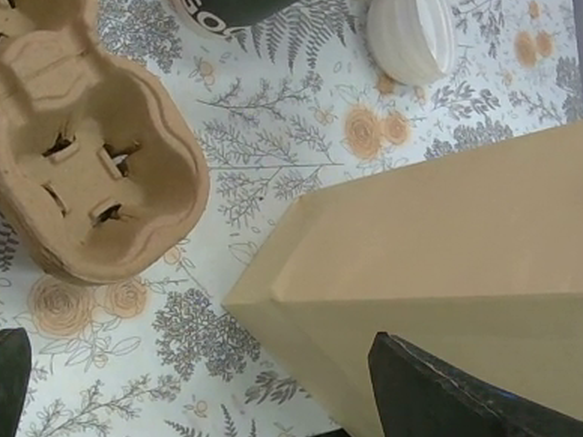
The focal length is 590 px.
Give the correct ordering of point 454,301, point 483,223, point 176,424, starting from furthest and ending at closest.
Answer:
point 176,424 → point 483,223 → point 454,301

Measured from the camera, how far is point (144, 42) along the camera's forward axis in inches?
15.41

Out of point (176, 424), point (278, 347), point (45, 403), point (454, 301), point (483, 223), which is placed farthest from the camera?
point (278, 347)

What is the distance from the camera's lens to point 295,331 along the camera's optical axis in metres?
0.367

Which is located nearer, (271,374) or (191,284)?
(191,284)

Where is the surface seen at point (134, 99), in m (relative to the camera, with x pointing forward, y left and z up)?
(0.315, 0.084, 0.064)

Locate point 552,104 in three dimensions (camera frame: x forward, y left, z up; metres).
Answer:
(0.710, -0.284, 0.123)

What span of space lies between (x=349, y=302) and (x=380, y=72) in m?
0.287

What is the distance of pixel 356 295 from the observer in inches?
11.98

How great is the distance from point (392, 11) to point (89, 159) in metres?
0.291

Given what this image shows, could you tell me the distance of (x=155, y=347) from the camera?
362 mm

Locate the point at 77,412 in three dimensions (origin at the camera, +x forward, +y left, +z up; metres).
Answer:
(0.324, 0.125, -0.114)

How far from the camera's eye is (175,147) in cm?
31.9

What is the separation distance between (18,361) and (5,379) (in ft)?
0.034

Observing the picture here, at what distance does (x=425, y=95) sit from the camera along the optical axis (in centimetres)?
57.1

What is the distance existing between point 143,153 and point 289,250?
0.119m

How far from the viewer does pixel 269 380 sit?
0.415 m

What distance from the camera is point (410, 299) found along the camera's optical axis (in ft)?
0.904

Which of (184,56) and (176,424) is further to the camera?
(184,56)

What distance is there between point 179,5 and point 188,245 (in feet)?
0.545

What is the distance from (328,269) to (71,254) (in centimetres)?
14.4

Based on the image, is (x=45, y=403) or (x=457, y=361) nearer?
(x=457, y=361)

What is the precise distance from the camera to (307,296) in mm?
334
